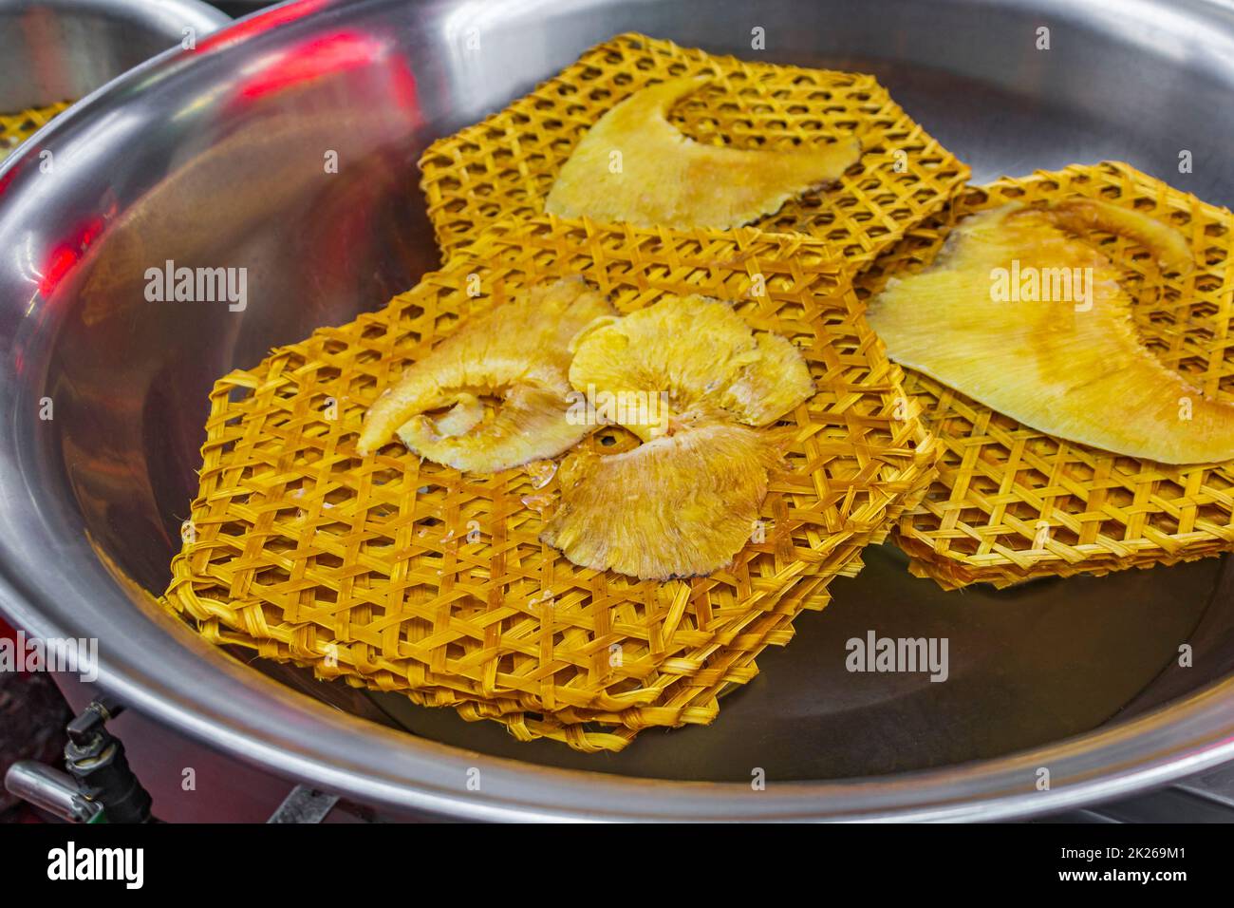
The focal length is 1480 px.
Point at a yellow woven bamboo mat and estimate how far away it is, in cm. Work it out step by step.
Location: (476, 538)
Edge pixels: (173, 575), (901, 402)
Apparent span = √((901 − 173)² + (575 − 402)²) = 748 px
Actual span ≈ 23.9 cm
Distance from the camera = focal length × actual span / apparent span = 1480 × 23.9 / 748 = 47.3 cm
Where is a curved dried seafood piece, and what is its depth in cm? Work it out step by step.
Location: (682, 169)
Edge pixels: (562, 169), (855, 162)
Apparent span = √((855 − 562)² + (169 − 162)²) = 293 px
Actual span ≈ 11.6 cm
Distance from the camera = focal length × actual span / apparent span = 1480 × 11.6 / 293 = 58.6 cm
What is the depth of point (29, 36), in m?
0.714
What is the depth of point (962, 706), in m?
0.476
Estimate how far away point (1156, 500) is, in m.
0.484
